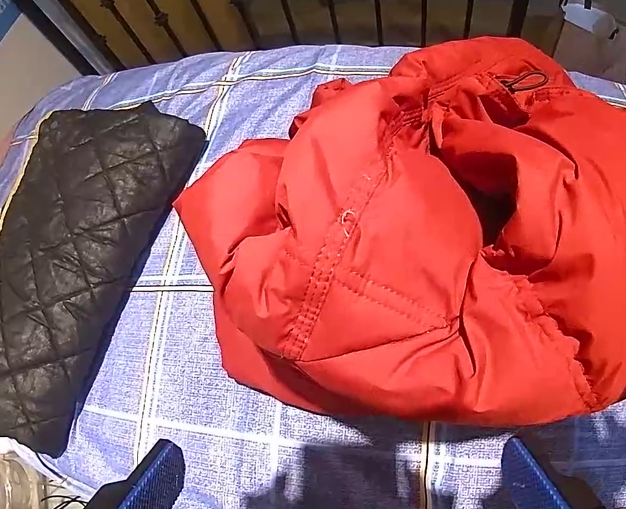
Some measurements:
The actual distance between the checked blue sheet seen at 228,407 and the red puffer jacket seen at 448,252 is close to 13.0 inches.
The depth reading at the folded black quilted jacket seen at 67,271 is 17.1 inches.
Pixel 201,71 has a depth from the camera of 25.5 inches.
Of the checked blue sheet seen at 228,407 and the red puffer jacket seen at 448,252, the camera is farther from the checked blue sheet.
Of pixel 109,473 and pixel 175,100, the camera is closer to pixel 109,473.
